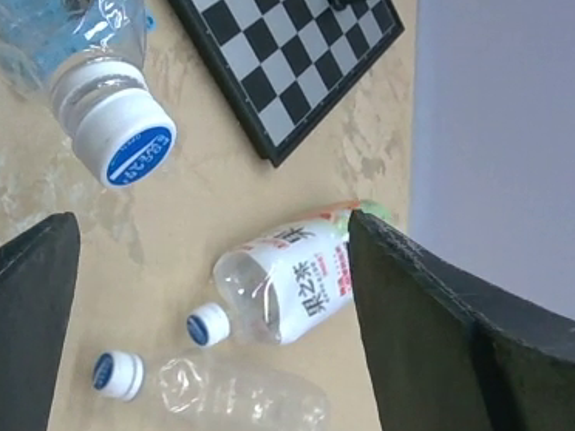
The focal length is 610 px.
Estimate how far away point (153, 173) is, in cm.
50.0
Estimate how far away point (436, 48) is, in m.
0.821
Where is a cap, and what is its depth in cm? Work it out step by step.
Location: (207, 323)
Edge pixels: (192, 336), (225, 314)
Size in pixels = √((225 − 192)² + (336 − 314)²) = 40 px
True size ≈ 3.0 cm
Depth = focal length × true size ÷ size in pixels = 610 × 3.0 ÷ 40 = 45.8 cm
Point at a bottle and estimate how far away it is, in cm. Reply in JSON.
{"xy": [252, 407], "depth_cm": 45.5}
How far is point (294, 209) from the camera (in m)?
0.604
